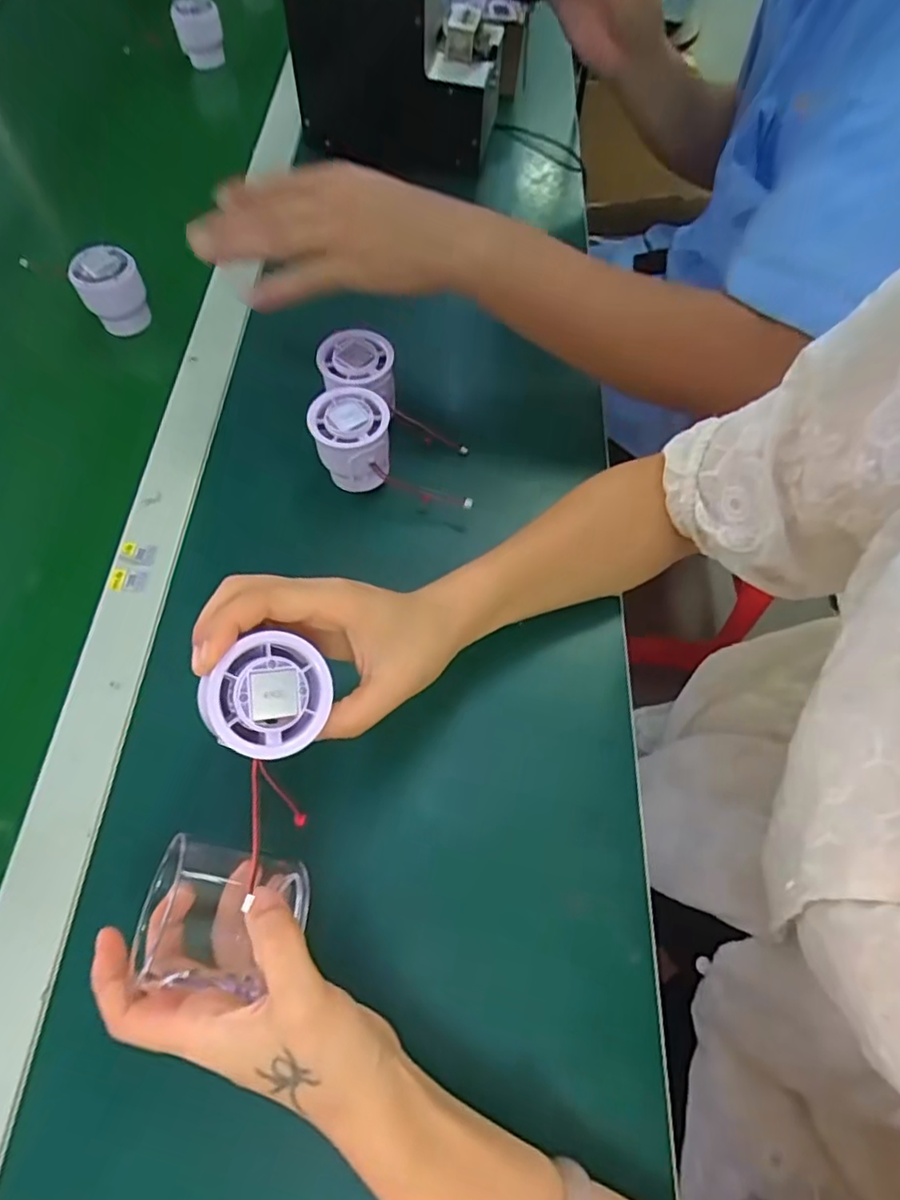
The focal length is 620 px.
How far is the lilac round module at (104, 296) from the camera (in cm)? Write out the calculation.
Opposite edges: (88, 247), (141, 333)
Real span ≈ 8.2 cm
Span in pixels = √((141 - 88)² + (333 - 247)²) = 101 px
Distance from the camera = focal length · real span / span in pixels = 620 · 8.2 / 101 = 50.3 cm
